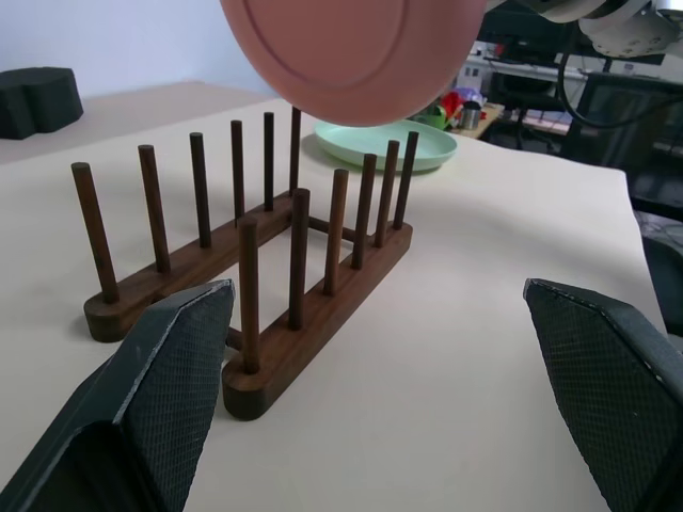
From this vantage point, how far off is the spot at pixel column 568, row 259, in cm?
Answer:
35.8 centimetres
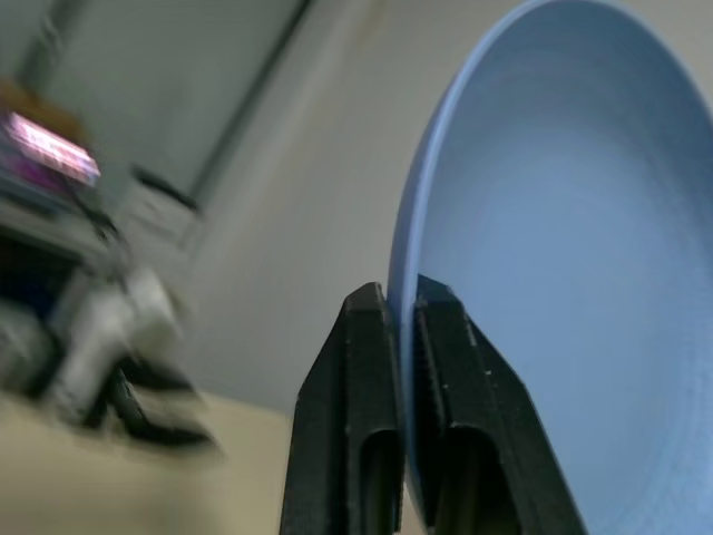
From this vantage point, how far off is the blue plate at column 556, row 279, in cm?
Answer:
14.0 centimetres
